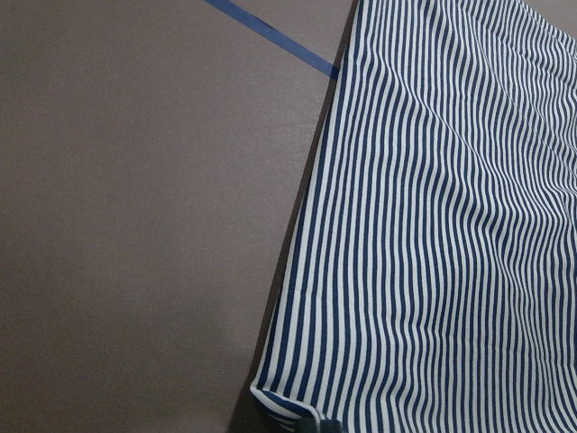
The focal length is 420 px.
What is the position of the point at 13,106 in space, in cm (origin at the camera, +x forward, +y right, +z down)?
(17.1, -11.3, -4.6)

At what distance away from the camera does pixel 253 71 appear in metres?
0.233

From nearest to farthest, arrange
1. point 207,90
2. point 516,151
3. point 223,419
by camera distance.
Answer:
point 223,419
point 207,90
point 516,151

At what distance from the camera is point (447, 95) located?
1.004 ft

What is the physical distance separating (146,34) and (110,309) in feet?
0.441

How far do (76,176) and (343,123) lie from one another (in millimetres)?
147

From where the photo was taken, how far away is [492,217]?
11.16 inches

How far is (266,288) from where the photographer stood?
0.201 metres

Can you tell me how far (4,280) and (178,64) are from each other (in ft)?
0.413

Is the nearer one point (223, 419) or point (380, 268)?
point (223, 419)

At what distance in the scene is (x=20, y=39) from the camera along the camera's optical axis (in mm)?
180

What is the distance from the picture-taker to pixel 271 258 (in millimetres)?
206

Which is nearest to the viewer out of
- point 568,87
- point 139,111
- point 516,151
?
point 139,111

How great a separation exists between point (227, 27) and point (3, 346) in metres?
0.187

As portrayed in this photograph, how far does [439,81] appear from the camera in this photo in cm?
30.5

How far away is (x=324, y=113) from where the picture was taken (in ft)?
0.812

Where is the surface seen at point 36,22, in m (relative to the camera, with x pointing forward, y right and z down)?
(0.185, -0.112, -0.088)

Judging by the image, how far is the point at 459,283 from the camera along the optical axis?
256 millimetres

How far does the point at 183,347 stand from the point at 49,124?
110 mm

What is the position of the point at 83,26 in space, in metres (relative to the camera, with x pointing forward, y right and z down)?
(0.195, -0.096, -0.090)

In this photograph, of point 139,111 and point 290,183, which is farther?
point 290,183

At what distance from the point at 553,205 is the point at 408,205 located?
146 millimetres
